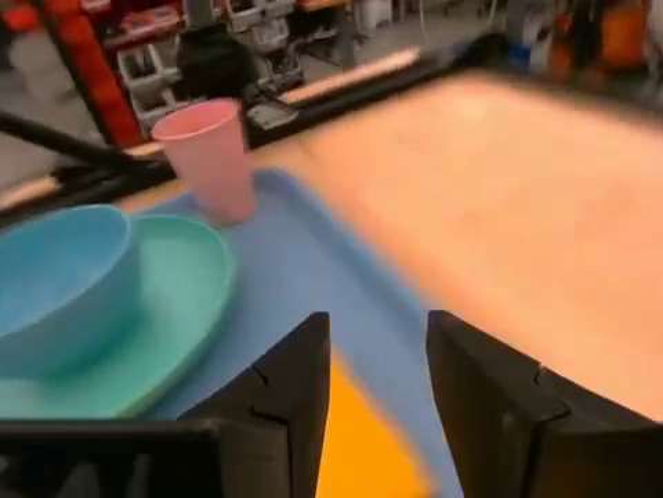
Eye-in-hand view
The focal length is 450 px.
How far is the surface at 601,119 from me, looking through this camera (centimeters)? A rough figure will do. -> 48
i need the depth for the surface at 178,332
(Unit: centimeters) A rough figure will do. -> 33
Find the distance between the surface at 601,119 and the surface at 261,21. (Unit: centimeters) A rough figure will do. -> 190
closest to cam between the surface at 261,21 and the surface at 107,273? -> surface at 107,273
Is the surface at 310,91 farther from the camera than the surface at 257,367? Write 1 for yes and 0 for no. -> 1
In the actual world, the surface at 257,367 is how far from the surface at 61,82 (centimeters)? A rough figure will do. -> 277
